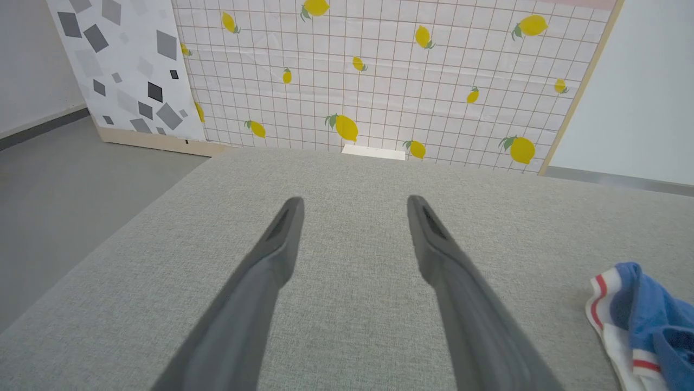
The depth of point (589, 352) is 7.1 inches.
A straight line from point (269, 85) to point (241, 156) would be 21.8 inches long.
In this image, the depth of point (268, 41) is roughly 32.5 inches.
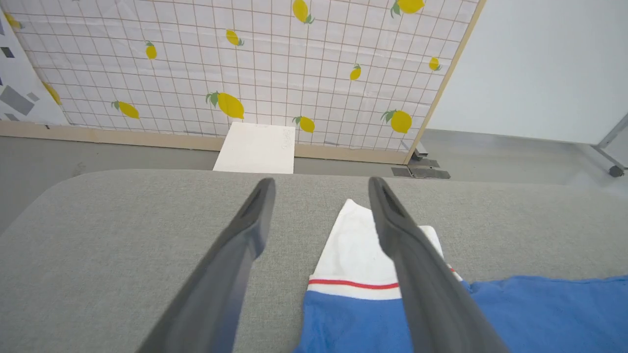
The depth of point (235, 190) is 13.4 inches.
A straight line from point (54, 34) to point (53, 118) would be 12.9 inches long.
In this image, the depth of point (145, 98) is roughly 30.0 inches.
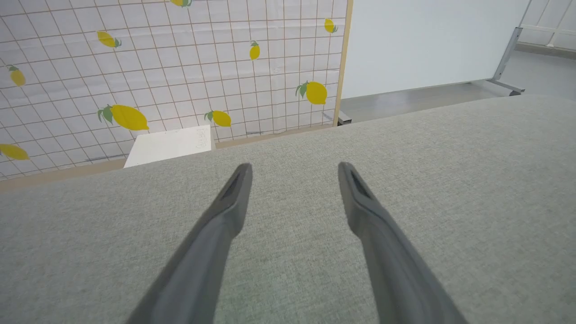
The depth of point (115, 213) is 6.9 inches.
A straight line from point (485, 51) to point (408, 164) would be 58.3 inches long.
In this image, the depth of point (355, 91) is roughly 41.5 inches.
